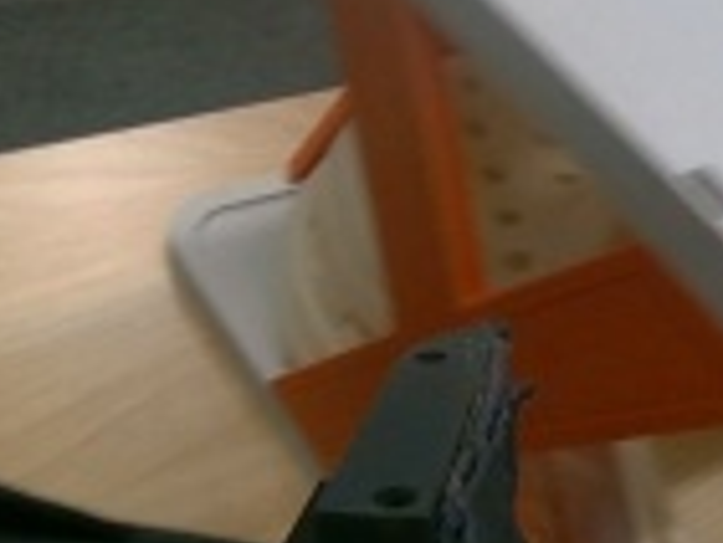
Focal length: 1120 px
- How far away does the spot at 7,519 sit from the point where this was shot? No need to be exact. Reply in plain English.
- The estimated depth of the spot at 7,519 from the camera is 0.27 metres.
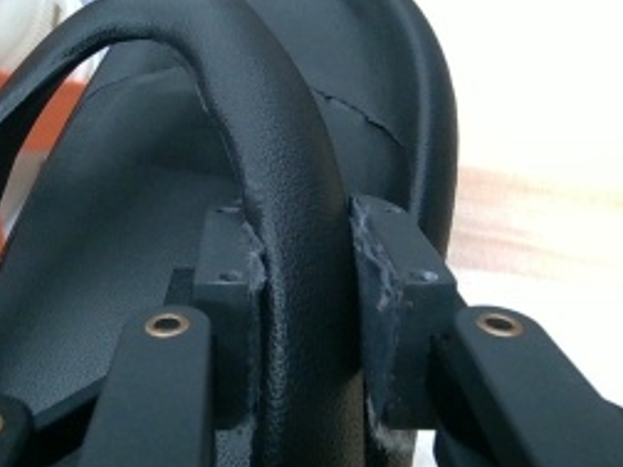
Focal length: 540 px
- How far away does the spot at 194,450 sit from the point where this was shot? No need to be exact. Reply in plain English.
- The estimated depth of the spot at 194,450 from the camera is 0.05 metres.
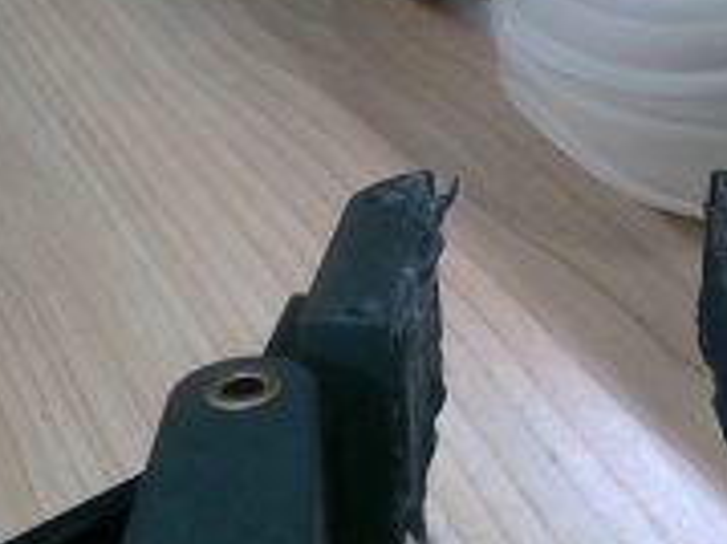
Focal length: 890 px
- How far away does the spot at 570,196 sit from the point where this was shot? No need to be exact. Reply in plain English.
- The estimated depth of the spot at 570,196 from the camera is 0.20 metres.
